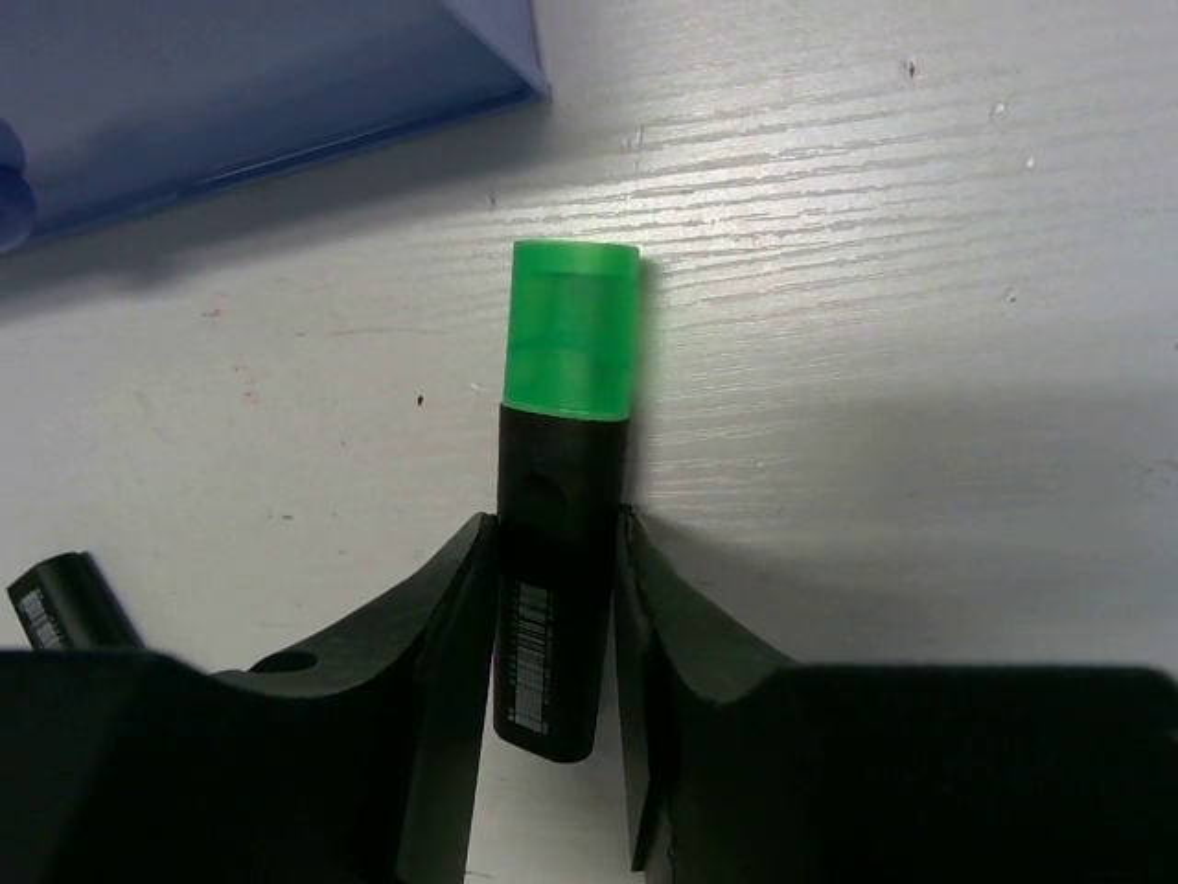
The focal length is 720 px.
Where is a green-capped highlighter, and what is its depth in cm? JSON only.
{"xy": [575, 290], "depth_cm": 12.8}
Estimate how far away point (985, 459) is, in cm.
12.9
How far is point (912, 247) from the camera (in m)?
0.13
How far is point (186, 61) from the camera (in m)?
0.11
